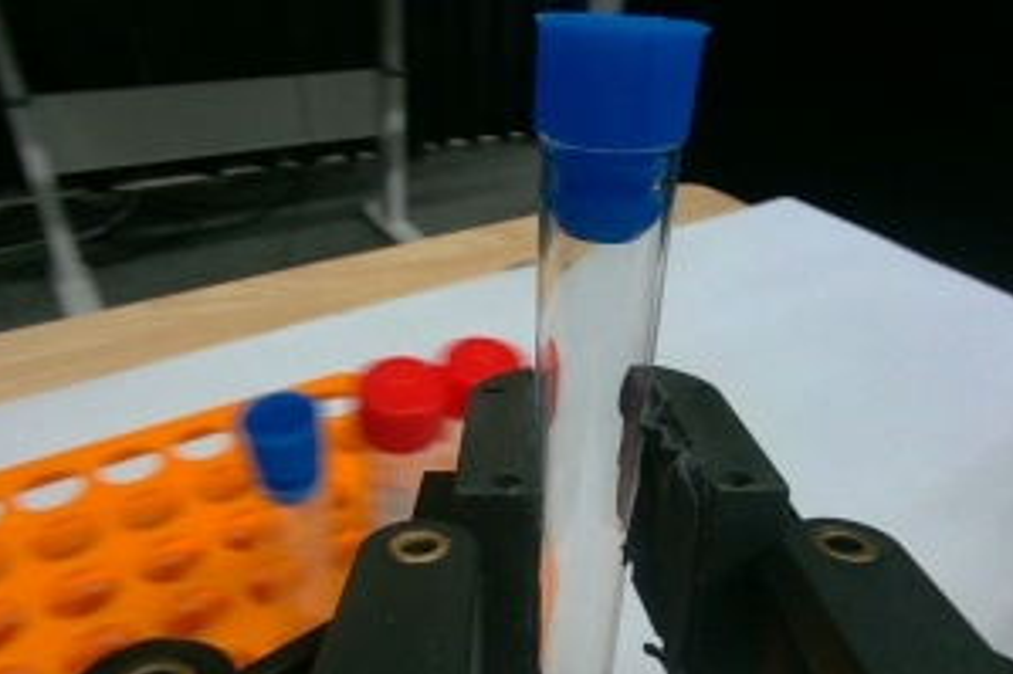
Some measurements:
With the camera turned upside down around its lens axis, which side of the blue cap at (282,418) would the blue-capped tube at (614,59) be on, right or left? Left.
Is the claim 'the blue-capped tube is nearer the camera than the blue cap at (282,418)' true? Yes.
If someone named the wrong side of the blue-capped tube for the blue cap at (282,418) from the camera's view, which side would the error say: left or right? Right.
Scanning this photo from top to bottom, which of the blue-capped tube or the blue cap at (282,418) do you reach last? The blue cap.
